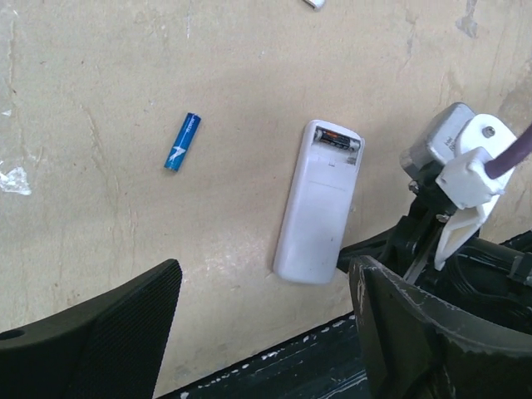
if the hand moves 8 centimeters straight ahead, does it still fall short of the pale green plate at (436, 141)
No pale green plate in this image
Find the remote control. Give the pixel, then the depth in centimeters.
(315, 212), 29 centimeters
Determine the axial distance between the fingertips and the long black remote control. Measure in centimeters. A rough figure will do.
No long black remote control in view
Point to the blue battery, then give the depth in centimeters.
(182, 142), 25 centimeters
